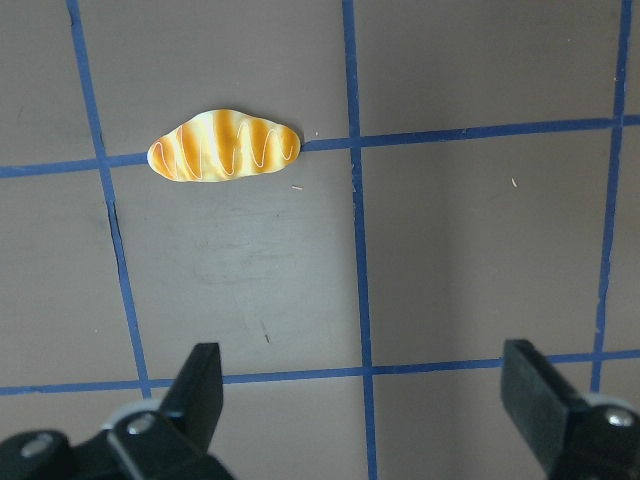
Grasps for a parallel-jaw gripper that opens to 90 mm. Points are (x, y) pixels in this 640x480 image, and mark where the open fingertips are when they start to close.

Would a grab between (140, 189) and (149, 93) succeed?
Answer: No

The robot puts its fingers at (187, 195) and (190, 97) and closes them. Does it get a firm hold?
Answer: Yes

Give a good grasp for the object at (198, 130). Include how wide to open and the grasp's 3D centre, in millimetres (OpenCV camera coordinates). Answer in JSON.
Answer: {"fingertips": [[220, 97], [231, 189]], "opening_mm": 83, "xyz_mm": [-94, -86, 430]}

